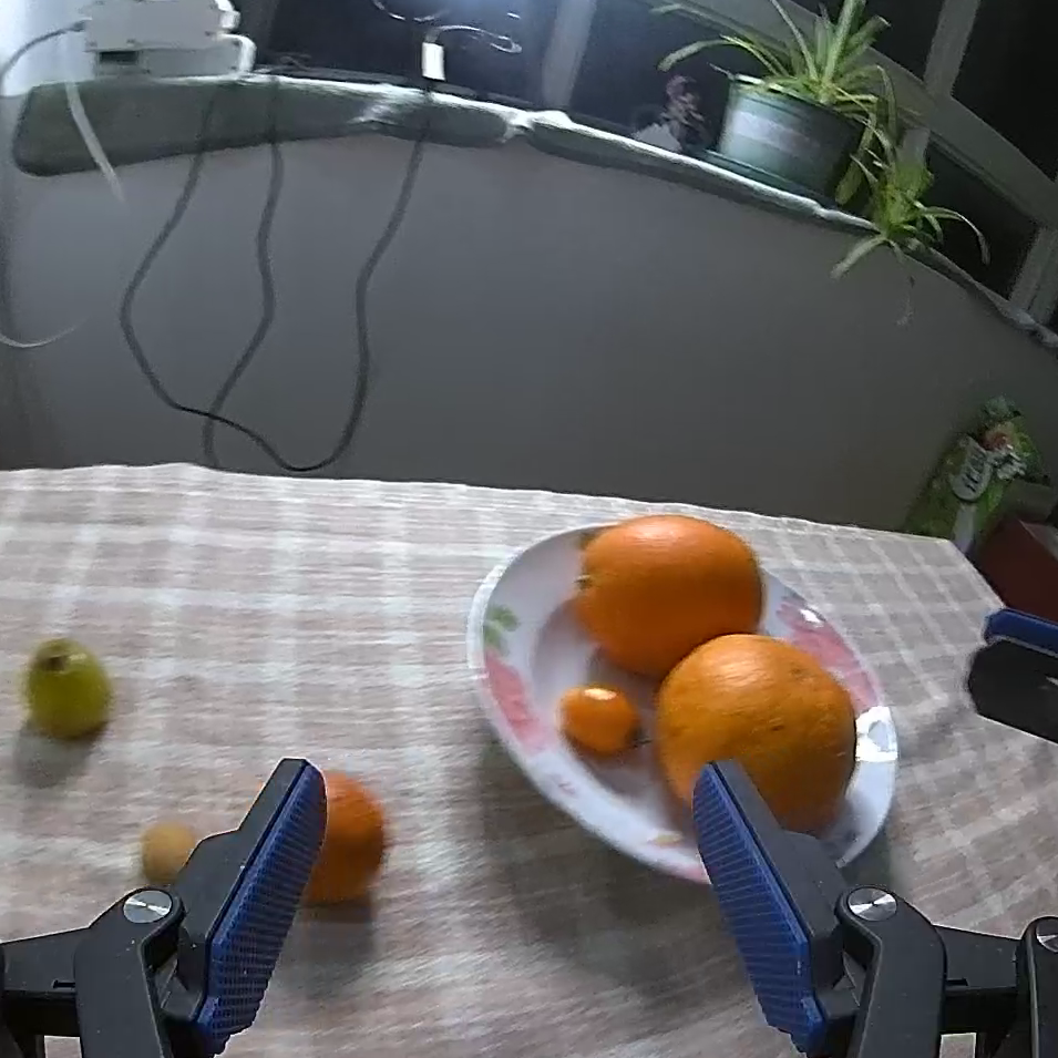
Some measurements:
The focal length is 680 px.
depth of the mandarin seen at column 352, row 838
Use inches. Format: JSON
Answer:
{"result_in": 6.8}
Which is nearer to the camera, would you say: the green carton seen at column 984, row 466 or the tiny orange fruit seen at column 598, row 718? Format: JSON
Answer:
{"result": "tiny orange fruit"}
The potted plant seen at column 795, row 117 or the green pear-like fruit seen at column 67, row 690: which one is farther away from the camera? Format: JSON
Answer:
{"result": "potted plant"}
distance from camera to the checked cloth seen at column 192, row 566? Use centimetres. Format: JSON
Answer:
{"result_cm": 27.4}
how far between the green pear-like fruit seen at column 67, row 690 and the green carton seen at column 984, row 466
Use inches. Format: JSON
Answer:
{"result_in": 40.0}
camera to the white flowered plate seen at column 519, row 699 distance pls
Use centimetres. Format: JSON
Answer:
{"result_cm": 23.1}
